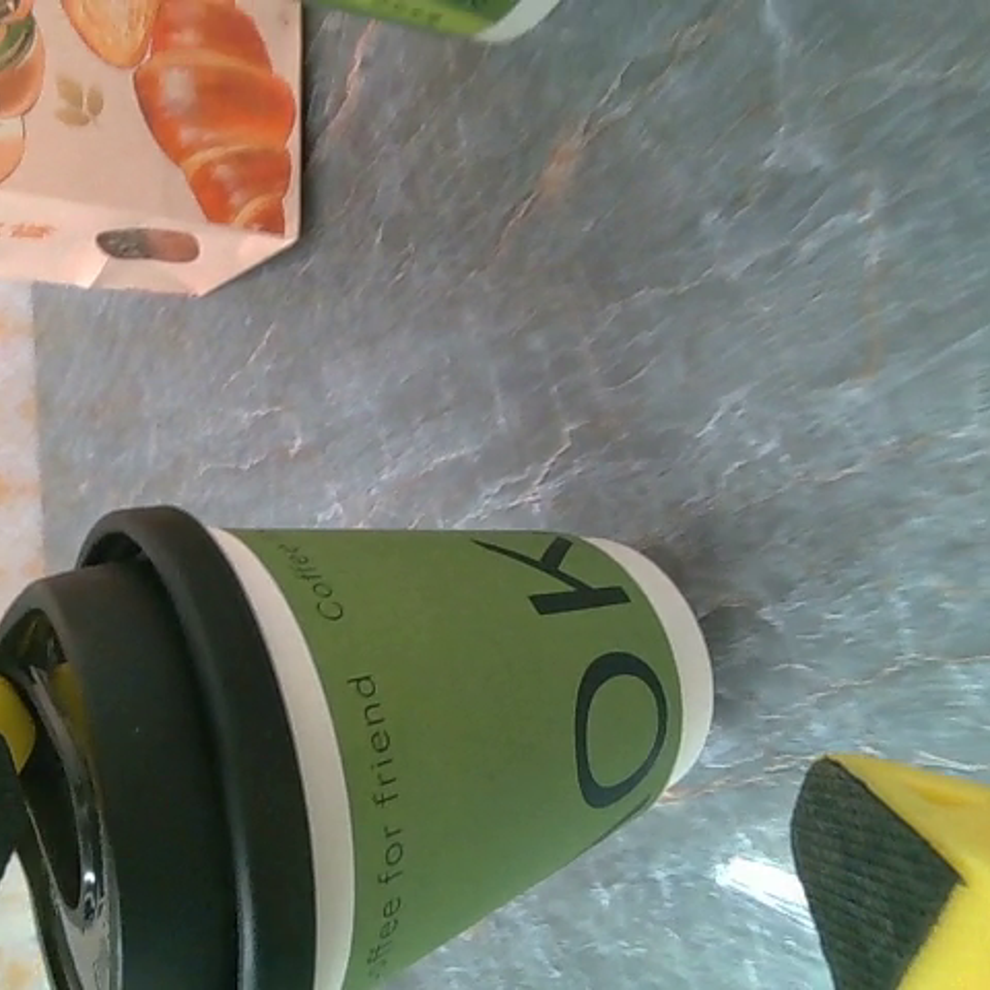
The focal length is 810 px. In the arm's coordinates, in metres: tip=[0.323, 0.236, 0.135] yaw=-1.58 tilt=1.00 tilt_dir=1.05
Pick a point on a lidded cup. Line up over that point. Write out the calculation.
Lidded cup: at (448, 702)
Going straight down, the gripper lands at: (864, 651)
Error right in the image: about -0.015 m
Error up in the image: about 0.003 m
Image right, in the arm's axes = (cos(yaw), sin(yaw)) = (cos(-1.58), sin(-1.58)) = (-0.009, -1.000)
Image up, in the arm's axes = (-sin(yaw), cos(yaw)) = (1.000, -0.009)
Move = error right * image right + error up * image up = -0.015 * (-0.009, -1.000) + 0.003 * (1.000, -0.009) = (0.003, 0.015) m
Goal = tip + move = (0.323, 0.236) + (0.003, 0.015) = (0.326, 0.251) m
Length of the move = sqrt(0.003^2 + 0.015^2) = 0.015 m
Lined up to begin with (within 0.02 m)? 0.015 < 0.02, so yes
